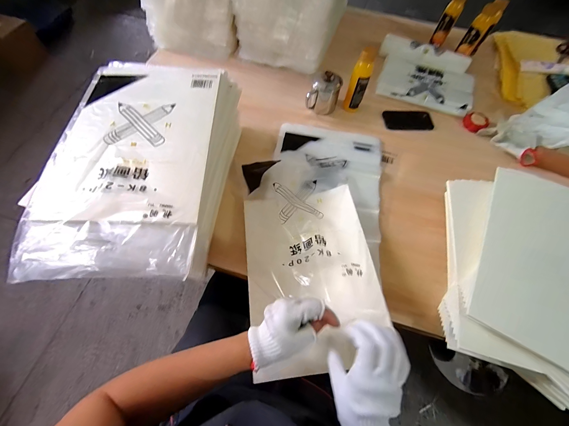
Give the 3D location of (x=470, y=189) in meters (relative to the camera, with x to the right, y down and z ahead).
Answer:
(0.417, -0.053, 0.555)

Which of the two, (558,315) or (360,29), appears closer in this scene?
(558,315)

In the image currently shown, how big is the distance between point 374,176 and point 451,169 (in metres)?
0.197

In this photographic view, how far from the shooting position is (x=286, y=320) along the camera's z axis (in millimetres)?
342

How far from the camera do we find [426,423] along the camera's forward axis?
1.075m

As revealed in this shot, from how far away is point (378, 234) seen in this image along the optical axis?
559 millimetres

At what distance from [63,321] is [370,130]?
1585 mm

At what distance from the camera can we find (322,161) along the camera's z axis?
654 millimetres

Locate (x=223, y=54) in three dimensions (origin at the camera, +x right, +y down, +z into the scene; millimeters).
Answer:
(-210, -542, 845)

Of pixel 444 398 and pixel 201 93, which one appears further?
pixel 444 398

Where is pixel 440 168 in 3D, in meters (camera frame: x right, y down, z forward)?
(0.407, -0.116, 0.645)

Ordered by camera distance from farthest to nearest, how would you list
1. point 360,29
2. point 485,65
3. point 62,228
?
point 360,29 > point 485,65 > point 62,228

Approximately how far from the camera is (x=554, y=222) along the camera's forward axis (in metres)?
0.511

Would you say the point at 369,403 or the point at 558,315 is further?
the point at 558,315

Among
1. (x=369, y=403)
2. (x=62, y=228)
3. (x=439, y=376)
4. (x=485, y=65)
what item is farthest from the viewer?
(x=439, y=376)

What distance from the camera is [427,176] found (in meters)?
0.650

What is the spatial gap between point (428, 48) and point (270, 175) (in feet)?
2.362

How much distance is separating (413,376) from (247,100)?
140.8 centimetres

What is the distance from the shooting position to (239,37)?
0.791 m

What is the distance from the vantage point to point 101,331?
1171 mm

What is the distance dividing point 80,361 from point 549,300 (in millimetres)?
1658

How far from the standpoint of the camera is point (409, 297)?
579 mm

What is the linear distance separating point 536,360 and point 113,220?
2.386 ft
